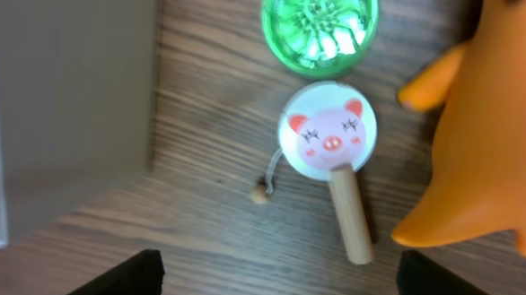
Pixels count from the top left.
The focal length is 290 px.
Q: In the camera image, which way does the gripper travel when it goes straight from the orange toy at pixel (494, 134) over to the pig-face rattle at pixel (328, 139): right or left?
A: Left.
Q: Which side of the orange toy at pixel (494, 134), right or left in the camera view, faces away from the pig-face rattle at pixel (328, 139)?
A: Right.
